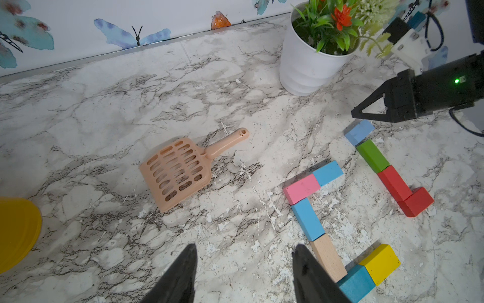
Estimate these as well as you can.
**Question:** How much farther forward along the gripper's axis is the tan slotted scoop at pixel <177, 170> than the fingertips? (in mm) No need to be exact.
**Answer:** 167 mm

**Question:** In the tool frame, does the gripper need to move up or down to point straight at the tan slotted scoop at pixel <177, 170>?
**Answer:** down

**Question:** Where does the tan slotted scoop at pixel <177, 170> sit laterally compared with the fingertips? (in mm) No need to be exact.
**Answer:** 105 mm left

